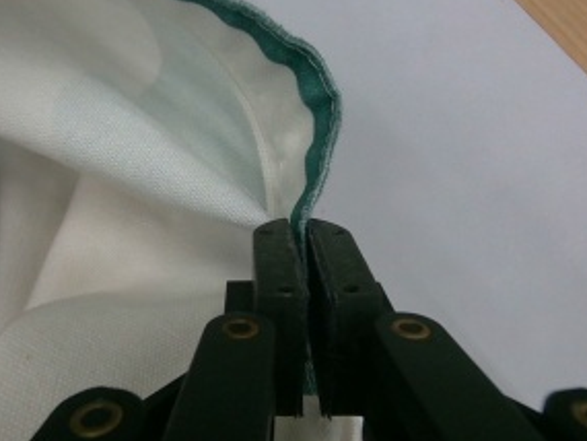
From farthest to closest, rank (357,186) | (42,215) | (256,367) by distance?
(357,186) > (42,215) > (256,367)

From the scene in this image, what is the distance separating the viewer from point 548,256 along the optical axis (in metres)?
0.213

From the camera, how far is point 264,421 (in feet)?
0.172

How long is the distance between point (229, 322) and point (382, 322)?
0.081ft

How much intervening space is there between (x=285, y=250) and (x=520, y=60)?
0.666ft

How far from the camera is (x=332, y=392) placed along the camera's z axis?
0.265 feet

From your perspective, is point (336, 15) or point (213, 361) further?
point (336, 15)

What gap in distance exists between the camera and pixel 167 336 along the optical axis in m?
0.148

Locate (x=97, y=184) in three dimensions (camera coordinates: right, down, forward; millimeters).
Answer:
(-74, -14, 163)

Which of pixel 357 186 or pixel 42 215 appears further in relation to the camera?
pixel 357 186

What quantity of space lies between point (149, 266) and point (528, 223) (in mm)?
170

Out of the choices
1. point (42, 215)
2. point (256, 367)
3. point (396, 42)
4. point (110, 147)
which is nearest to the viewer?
point (256, 367)

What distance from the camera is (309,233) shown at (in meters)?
0.110

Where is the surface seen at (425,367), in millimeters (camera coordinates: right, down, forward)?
(18, 20, 63)

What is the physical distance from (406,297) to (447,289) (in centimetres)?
2.0

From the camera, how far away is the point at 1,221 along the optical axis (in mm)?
158

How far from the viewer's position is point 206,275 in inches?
6.62

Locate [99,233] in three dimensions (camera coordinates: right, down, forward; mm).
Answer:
(-72, 5, 161)

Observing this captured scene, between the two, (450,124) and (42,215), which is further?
(450,124)

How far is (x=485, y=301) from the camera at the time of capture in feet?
0.656

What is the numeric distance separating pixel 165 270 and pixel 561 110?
8.19 inches

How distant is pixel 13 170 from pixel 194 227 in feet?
0.242

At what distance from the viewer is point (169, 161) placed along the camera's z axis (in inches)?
5.43
